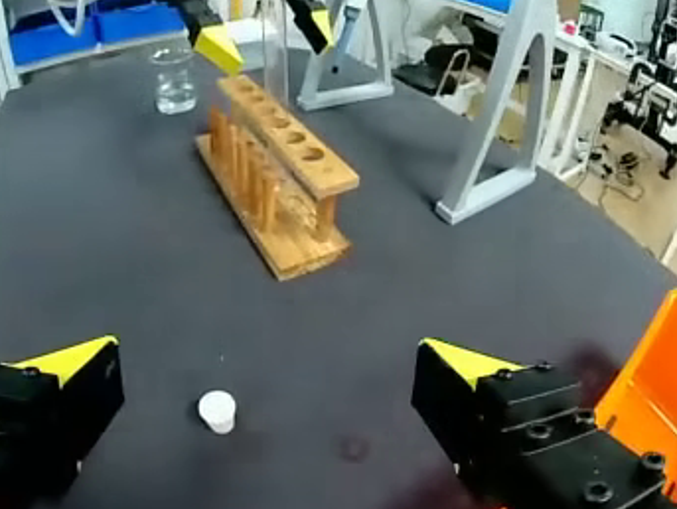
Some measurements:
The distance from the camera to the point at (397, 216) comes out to 41.5cm.
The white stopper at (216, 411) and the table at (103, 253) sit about 20.3cm from each other.
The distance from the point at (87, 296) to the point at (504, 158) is 50.8cm.
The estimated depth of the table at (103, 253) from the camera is 33.7cm.
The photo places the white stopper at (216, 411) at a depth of 22.7cm.
